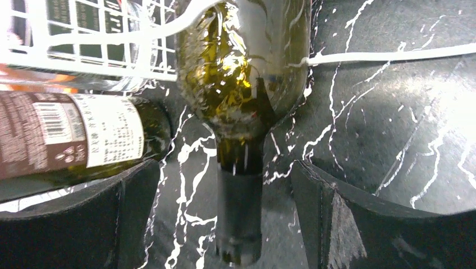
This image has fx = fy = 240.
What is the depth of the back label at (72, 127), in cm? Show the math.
Physical size ~ 5.3 cm
Edge pixels: (72, 94), (72, 165)
Size in the image = 165 - 94 = 71 px
Distance = focal length * physical size / size in the image = 240 * 5.3 / 71 = 17.9 cm
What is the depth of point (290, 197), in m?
0.18
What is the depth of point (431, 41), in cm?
13.0
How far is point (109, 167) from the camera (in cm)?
19.2
